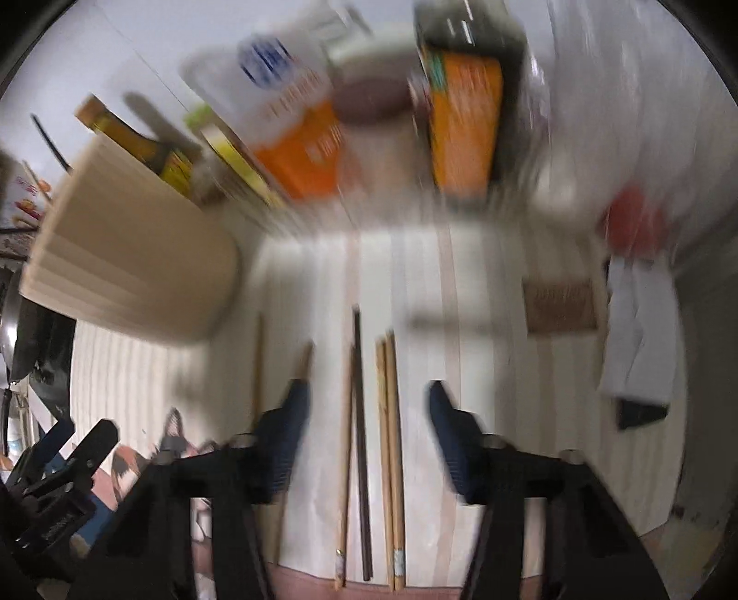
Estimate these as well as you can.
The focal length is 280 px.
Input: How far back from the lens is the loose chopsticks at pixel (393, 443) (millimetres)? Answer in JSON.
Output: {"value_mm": 207}
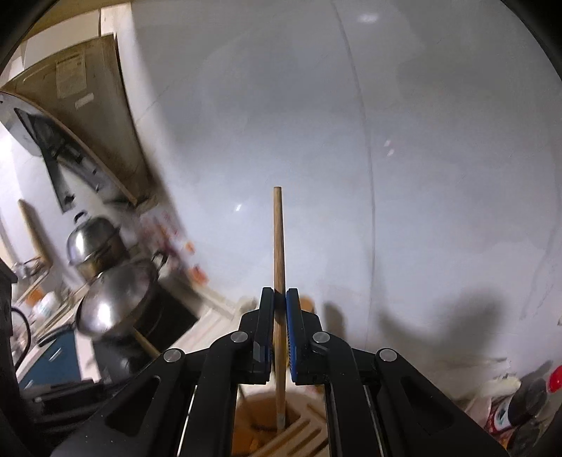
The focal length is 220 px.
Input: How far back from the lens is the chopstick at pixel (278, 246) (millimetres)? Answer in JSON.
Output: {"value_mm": 133}
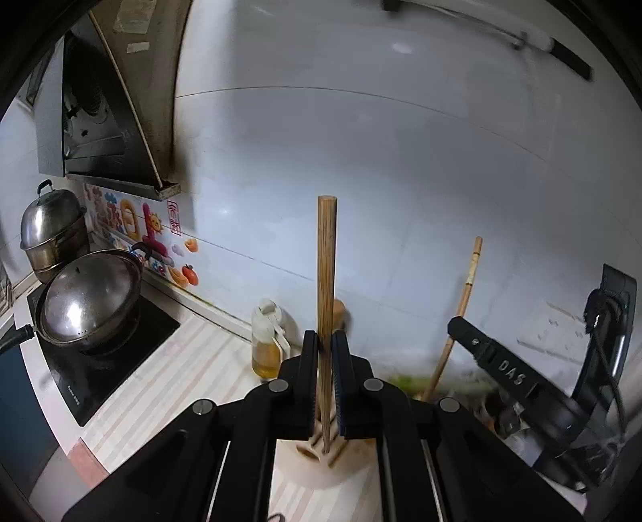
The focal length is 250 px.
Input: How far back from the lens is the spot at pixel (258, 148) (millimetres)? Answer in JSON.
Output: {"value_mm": 322}
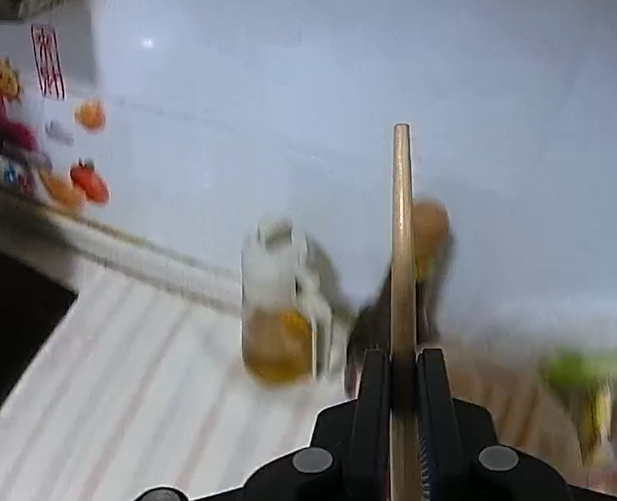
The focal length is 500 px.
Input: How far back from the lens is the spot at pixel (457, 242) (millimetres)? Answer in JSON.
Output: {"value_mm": 396}
